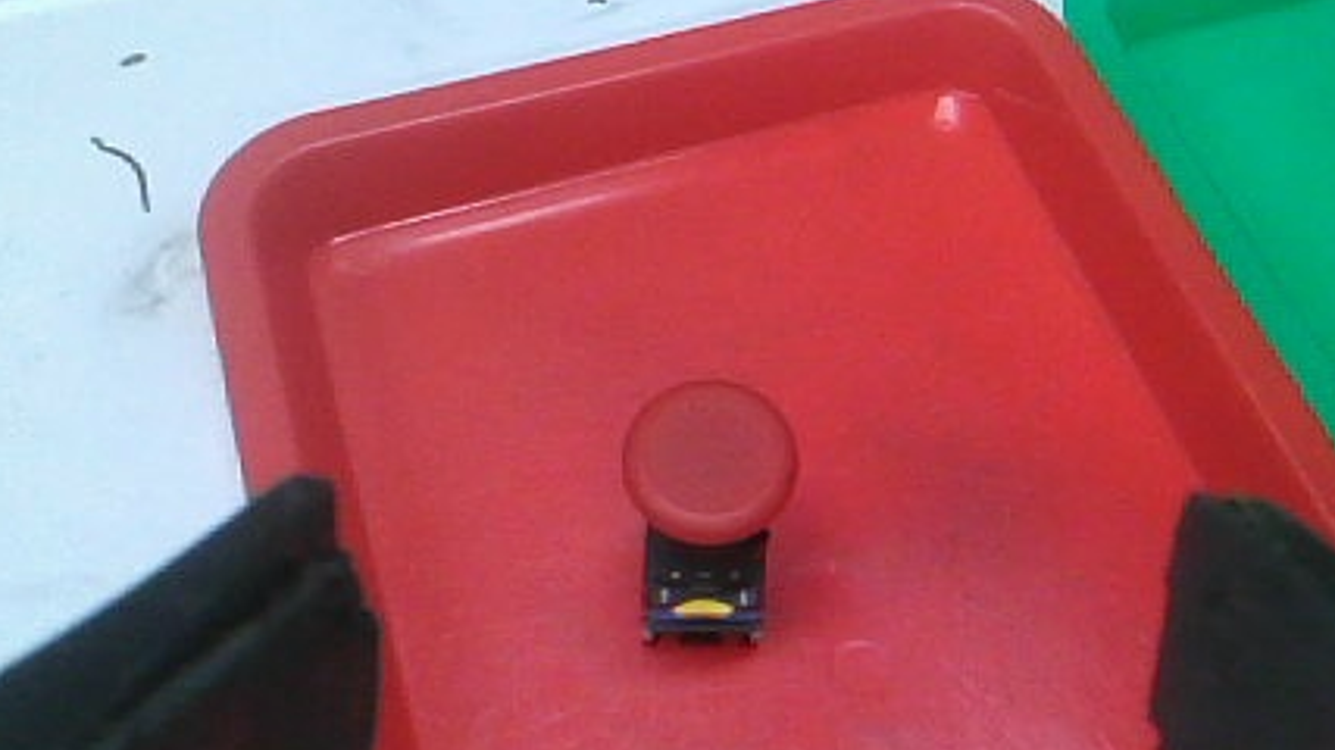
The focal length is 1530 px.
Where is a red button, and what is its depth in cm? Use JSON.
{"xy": [711, 454], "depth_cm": 32.9}
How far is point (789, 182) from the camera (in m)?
0.470
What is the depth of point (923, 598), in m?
0.392
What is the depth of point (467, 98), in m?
0.445
